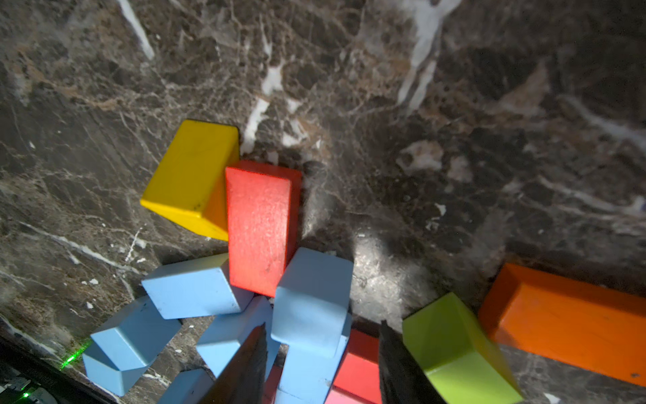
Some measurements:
**Question:** How far do you reckon the spot at pixel <441, 339> is from the spot at pixel <521, 304> (centimetres)? Round it.
**Answer:** 3 centimetres

**Question:** Need the closer of the spot at pixel <186, 338> and the spot at pixel <441, 339> to the camera.
**Answer:** the spot at pixel <441, 339>

**Question:** How much distance separates the camera from the spot at pixel <521, 304> (centimetres)? Round it.
**Answer:** 9 centimetres

**Question:** Guess how far the spot at pixel <246, 365> is from the lens. In centimetres, please. Round it.
**Answer:** 7 centimetres

